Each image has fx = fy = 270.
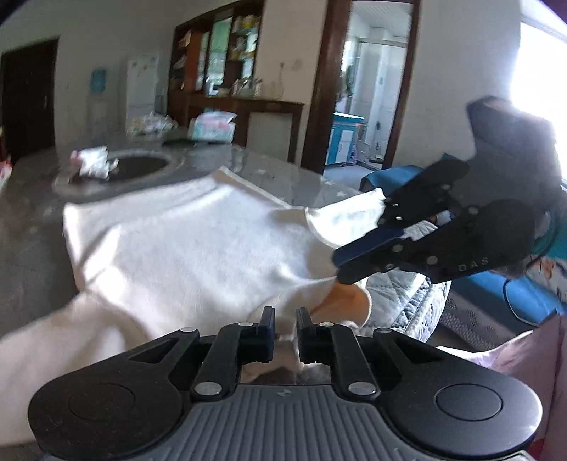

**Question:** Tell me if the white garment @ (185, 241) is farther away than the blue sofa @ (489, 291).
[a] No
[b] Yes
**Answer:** a

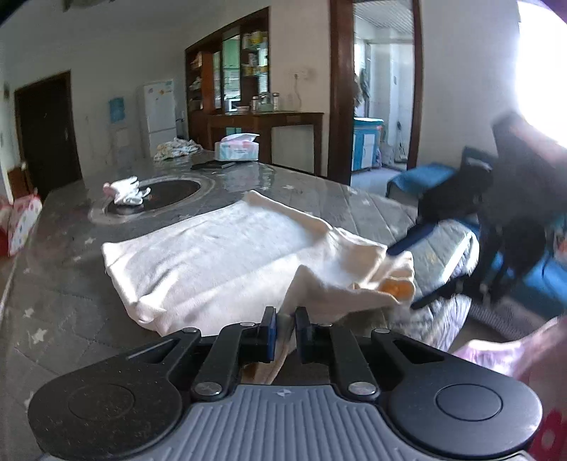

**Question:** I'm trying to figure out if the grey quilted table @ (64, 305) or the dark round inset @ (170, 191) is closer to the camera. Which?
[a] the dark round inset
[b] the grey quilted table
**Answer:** b

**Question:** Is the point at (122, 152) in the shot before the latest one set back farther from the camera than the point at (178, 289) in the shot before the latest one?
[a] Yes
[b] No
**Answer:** a

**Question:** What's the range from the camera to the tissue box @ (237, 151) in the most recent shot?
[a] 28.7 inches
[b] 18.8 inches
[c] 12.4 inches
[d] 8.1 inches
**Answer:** a

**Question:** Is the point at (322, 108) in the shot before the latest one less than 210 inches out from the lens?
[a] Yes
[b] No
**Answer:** a

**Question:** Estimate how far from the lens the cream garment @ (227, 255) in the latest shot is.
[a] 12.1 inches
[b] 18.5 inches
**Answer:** a

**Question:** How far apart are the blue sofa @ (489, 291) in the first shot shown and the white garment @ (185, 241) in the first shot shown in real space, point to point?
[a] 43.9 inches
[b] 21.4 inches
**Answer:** a

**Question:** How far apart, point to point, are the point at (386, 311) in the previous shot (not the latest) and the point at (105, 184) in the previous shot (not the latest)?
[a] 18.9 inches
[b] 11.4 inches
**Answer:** a

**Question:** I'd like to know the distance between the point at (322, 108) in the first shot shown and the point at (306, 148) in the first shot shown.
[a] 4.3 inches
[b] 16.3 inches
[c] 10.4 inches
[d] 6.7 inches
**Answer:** b

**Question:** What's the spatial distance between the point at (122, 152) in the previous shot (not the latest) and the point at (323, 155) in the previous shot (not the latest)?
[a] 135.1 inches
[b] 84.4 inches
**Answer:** b

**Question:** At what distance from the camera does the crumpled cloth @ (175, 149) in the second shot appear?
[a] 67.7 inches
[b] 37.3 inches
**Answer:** b

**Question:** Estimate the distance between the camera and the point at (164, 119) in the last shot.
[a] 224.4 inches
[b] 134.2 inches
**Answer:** b

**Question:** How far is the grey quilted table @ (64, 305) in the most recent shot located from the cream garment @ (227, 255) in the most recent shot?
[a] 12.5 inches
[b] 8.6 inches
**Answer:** b

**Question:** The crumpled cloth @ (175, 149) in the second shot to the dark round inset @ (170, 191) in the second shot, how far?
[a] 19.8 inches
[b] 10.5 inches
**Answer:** a

